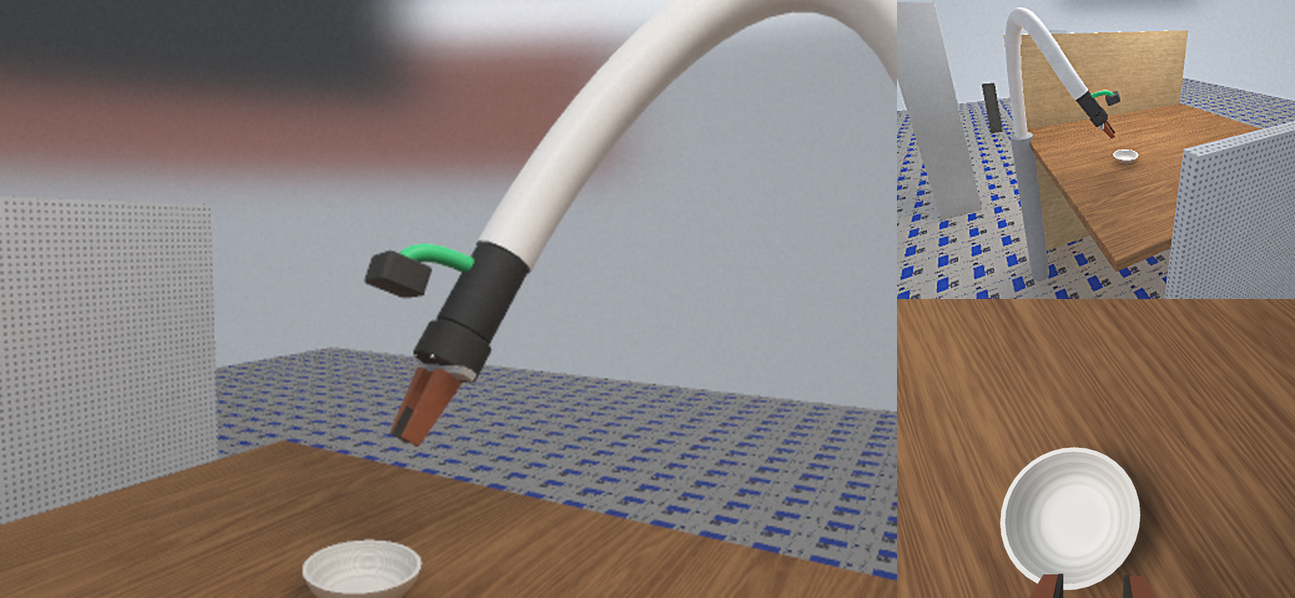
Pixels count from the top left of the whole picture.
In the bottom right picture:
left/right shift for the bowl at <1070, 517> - left by 1.6 cm
